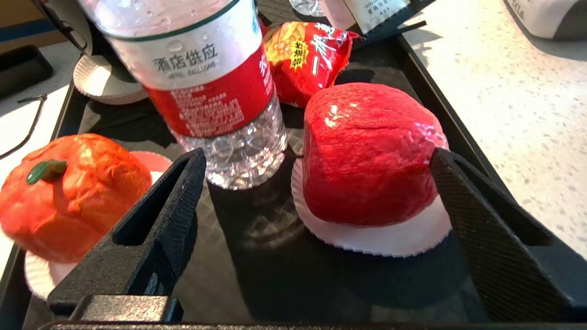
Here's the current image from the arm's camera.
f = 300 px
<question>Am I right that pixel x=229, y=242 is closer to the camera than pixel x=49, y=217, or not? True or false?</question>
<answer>false</answer>
